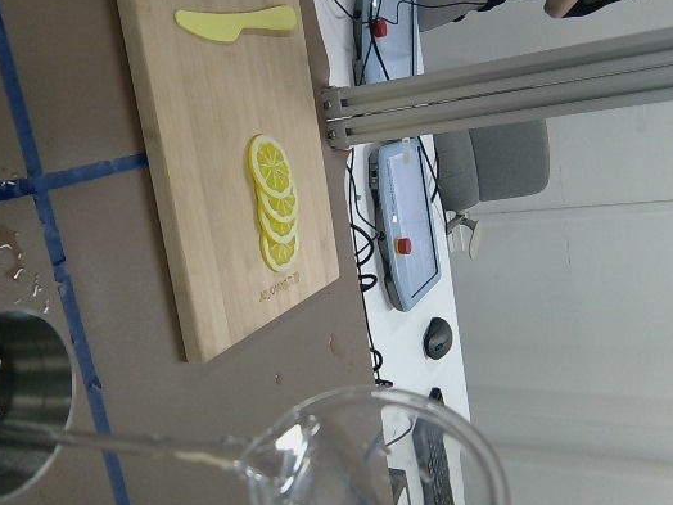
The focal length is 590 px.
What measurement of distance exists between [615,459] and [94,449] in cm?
240.8

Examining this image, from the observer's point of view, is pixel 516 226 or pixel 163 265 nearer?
pixel 163 265

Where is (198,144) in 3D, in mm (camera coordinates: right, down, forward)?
(-107, -83, 453)

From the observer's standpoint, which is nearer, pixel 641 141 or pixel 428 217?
pixel 428 217

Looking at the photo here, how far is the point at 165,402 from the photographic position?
0.44m

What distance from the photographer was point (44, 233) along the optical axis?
1.151 ft

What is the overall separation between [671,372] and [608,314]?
1.075 feet

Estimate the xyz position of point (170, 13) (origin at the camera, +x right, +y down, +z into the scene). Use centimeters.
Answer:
(-12.2, -17.6, 42.9)

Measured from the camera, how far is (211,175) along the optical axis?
0.46 metres

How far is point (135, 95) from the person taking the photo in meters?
0.42

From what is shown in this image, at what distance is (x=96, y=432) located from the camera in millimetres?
381

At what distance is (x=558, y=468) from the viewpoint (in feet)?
7.84

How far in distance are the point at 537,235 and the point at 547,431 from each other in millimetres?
818

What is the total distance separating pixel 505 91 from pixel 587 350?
2.27 metres

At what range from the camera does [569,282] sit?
2524 mm

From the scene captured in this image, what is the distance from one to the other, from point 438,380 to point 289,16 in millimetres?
922

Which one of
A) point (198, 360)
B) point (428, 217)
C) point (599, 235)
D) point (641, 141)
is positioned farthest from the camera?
point (599, 235)

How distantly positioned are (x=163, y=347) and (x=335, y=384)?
0.28 metres

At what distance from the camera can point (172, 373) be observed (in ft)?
1.46

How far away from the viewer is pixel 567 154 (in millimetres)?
2386

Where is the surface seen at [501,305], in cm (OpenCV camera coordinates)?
(73.4, 23.4, 268.2)

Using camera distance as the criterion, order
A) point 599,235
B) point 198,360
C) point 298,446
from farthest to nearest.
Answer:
point 599,235 → point 198,360 → point 298,446
